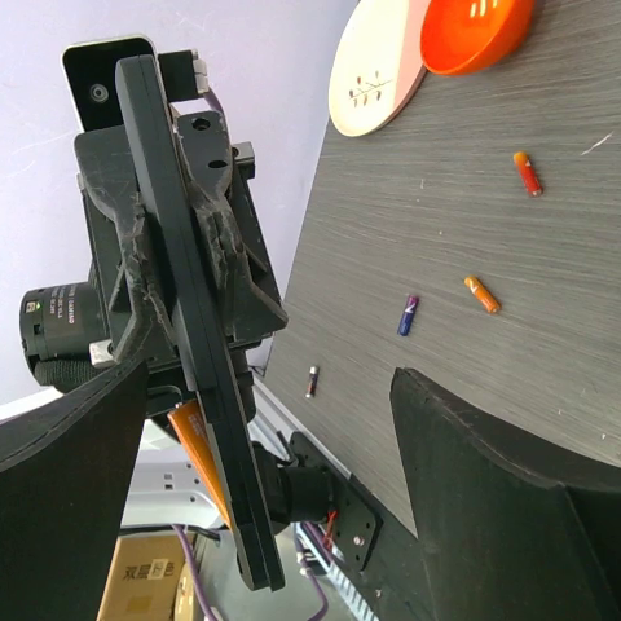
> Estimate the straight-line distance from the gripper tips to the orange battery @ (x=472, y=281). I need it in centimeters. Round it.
I estimate 36 cm.
